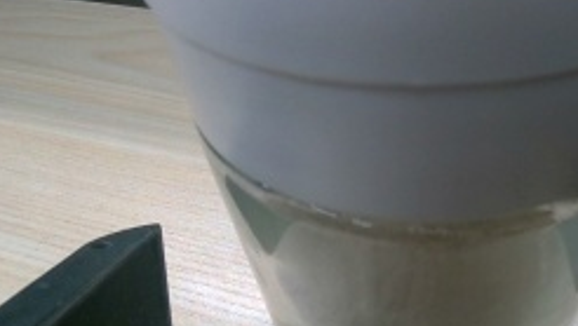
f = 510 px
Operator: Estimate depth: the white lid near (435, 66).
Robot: 1.8 inches from the camera.
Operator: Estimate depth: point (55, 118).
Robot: 9.6 inches from the camera.
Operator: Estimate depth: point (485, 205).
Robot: 2.3 inches from the camera.
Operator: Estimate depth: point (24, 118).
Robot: 9.7 inches from the camera.
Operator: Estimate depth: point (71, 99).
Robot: 9.9 inches from the camera.
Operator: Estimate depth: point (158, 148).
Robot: 8.6 inches from the camera.
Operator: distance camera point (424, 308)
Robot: Roughly 2.9 inches from the viewpoint.
